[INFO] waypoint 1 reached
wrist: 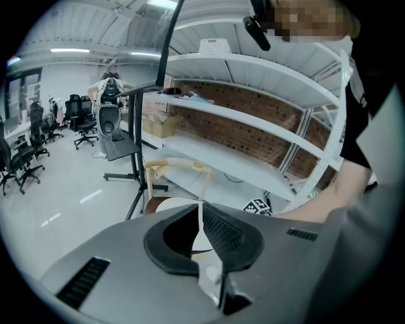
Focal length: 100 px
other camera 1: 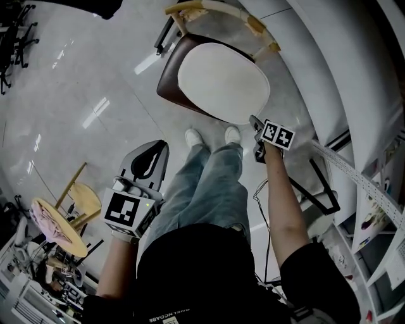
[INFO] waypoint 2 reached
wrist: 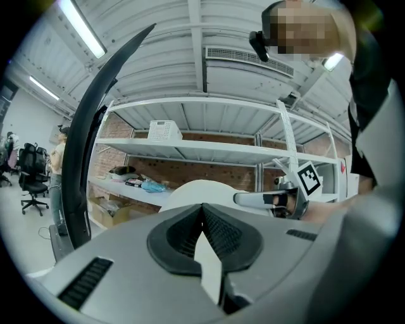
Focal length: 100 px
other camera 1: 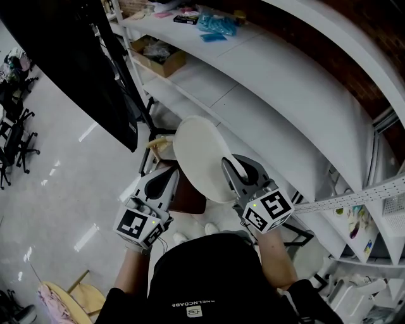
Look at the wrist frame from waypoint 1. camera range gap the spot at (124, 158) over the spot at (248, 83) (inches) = 23.7
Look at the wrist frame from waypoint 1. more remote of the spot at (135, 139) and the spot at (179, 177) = spot at (179, 177)
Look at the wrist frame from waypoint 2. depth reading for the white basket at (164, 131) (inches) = 30.3
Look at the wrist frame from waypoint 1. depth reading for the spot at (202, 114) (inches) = 52.7
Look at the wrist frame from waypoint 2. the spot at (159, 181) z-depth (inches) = 49.2
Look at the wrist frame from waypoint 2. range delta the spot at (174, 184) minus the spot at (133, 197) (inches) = 25.4
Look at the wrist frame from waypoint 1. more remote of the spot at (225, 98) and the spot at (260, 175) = spot at (225, 98)
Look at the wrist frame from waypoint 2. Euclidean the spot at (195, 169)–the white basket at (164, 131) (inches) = 26.2
